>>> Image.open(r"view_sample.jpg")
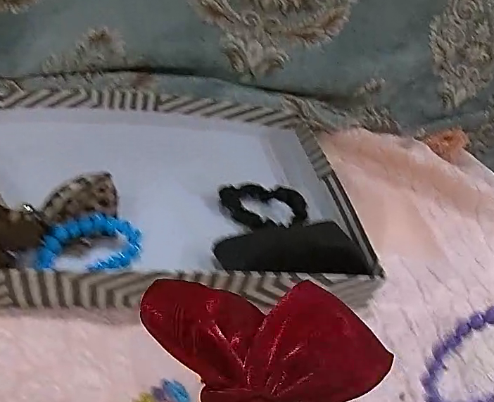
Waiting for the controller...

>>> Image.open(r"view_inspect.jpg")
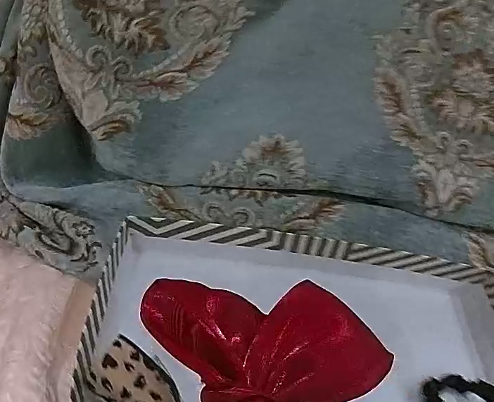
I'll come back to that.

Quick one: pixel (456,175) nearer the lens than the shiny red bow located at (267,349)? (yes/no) no
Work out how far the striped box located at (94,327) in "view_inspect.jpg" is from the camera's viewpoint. 9.7 inches
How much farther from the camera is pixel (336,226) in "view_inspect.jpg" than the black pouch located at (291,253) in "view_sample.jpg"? 3.4 inches
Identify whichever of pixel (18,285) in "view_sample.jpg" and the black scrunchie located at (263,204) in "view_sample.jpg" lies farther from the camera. the black scrunchie located at (263,204) in "view_sample.jpg"
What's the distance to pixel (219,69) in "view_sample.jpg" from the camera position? 18.3 inches
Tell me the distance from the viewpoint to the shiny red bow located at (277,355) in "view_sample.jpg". 4.8 inches
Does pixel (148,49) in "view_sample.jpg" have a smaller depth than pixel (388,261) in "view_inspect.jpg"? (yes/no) no
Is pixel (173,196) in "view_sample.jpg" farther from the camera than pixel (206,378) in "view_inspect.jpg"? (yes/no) yes
